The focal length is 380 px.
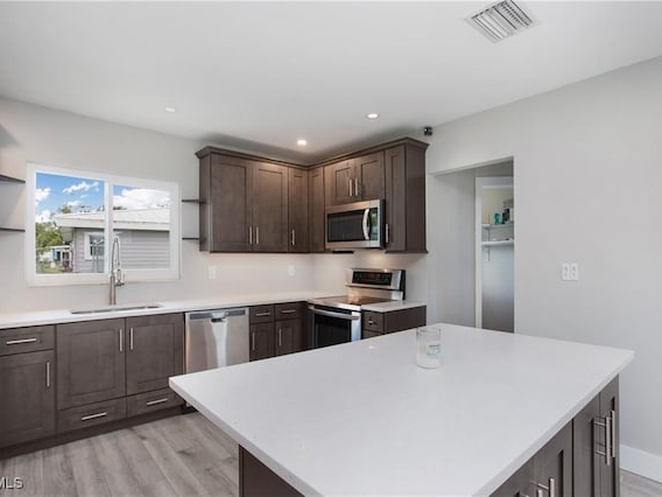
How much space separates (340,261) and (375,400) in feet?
11.1

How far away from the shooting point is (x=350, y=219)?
150 inches

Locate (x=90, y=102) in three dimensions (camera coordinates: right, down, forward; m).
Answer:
(-1.83, -1.11, 2.83)

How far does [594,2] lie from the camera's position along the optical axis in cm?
185

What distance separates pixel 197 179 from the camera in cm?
381

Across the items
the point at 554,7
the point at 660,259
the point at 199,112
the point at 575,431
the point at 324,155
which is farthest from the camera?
the point at 324,155

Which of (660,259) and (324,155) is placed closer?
(660,259)

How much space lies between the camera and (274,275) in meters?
4.44

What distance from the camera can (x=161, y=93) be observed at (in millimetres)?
2715

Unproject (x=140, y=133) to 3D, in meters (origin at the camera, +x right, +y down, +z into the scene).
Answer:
(-1.75, -1.05, 3.44)

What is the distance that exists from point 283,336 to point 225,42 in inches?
101

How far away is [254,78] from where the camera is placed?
8.29 feet

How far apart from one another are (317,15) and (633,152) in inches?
82.7

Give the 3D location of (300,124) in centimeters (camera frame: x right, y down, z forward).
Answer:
(-28, -111, 343)

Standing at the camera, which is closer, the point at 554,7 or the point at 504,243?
the point at 554,7

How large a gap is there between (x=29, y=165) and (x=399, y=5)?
2.91m

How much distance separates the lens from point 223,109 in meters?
3.04

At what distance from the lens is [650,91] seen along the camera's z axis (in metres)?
2.41

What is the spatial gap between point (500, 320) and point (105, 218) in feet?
13.2

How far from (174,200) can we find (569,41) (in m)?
3.31

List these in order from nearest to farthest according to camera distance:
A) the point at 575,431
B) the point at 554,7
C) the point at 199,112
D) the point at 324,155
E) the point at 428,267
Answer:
the point at 575,431, the point at 554,7, the point at 199,112, the point at 428,267, the point at 324,155

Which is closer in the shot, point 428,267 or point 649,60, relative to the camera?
point 649,60

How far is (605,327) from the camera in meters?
2.57
